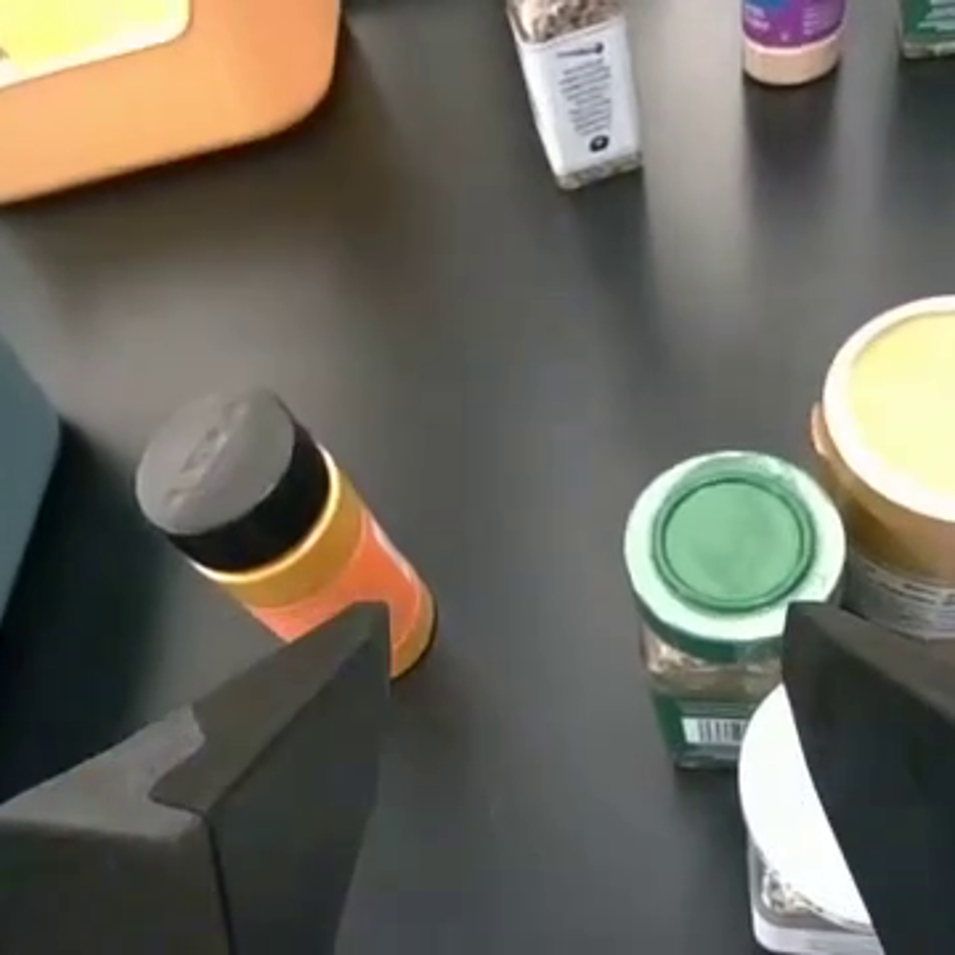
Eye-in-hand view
With x counting up from the image's left edge, would assigning the black lid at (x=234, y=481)'s x to the green-lidded jar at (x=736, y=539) by mistake give an x that is too large or too small?
too small

Could the gripper sweep through the whole right half of the photo and hit the black lid?
no

